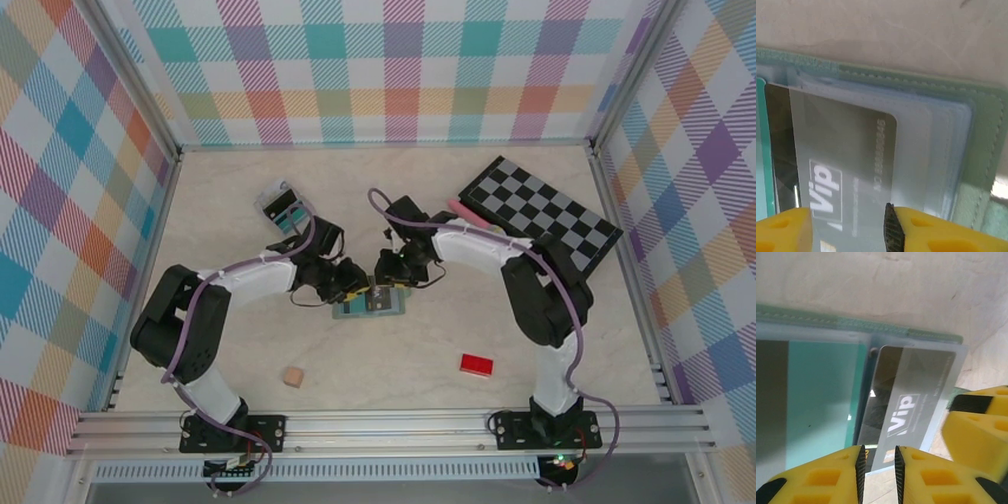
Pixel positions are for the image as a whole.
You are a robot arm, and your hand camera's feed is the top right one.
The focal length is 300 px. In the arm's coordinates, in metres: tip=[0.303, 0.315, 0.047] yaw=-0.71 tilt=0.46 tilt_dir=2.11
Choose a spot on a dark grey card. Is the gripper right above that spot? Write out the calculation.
Dark grey card: at (848, 147)
Where the gripper would land: (877, 182)
Gap right in the picture ≈ -0.011 m
Gap up in the picture ≈ 0.013 m
Picture right, in the arm's axes = (cos(yaw), sin(yaw)) = (cos(-0.71), sin(-0.71)) = (0.758, -0.652)
Picture up, in the arm's axes = (-sin(yaw), cos(yaw)) = (0.652, 0.758)
Move = gap right × picture right + gap up × picture up = -0.011 × (0.758, -0.652) + 0.013 × (0.652, 0.758) = (0.000, 0.017) m
Goal = tip + move = (0.303, 0.315) + (0.000, 0.017) = (0.303, 0.332) m
Distance to move = √(0.000² + 0.017²) = 0.017 m
Lined up (within 0.02 m)? 0.017 < 0.02, so yes
